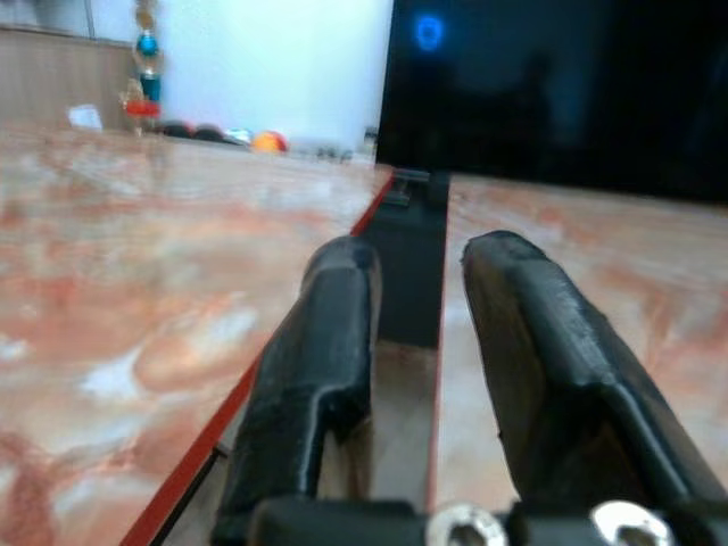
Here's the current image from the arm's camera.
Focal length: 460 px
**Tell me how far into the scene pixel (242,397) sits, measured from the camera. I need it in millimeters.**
247

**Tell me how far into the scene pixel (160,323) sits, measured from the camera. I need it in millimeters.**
280

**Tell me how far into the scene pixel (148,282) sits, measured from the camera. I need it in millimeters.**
327

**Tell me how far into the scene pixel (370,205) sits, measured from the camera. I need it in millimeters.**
582

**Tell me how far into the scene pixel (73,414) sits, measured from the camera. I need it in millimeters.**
208

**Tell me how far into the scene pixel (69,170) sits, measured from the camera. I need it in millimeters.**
599

